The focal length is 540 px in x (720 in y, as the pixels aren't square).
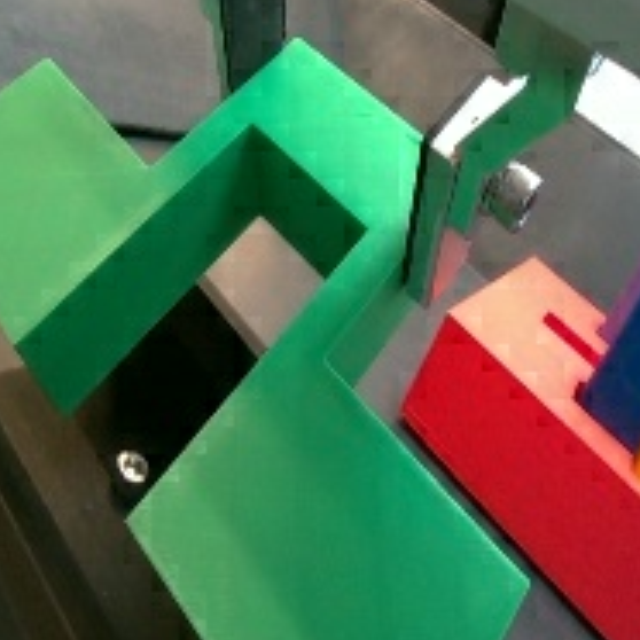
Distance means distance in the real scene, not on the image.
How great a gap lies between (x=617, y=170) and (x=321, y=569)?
49.5cm

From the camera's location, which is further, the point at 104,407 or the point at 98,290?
the point at 104,407

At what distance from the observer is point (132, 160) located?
0.144m

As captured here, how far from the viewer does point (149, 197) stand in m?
0.139

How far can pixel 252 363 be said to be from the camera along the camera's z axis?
168mm

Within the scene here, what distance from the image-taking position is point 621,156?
0.490 m

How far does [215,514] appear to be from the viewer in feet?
0.346

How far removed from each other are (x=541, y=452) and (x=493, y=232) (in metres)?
0.325

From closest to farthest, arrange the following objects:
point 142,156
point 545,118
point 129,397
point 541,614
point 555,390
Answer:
1. point 545,118
2. point 129,397
3. point 541,614
4. point 555,390
5. point 142,156

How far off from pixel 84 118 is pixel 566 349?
10.86 inches

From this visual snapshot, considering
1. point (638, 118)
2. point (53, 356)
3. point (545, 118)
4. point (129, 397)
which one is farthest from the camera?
point (638, 118)

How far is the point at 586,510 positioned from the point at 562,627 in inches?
1.54

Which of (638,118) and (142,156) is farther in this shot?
(638,118)

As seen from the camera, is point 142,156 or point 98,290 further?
point 142,156

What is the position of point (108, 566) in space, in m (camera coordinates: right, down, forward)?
(-0.058, 0.050, 0.146)

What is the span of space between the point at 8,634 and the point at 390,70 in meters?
0.550

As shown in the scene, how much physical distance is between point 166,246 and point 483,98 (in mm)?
86

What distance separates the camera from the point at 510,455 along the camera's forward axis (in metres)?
0.255

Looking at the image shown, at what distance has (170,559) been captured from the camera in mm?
103

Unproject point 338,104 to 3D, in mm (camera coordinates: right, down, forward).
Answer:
(5, -47, 155)

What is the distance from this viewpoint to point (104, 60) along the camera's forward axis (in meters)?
0.337

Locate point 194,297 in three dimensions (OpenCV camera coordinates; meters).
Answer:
(-0.042, -0.006, 0.178)

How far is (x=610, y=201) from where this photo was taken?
49.5cm
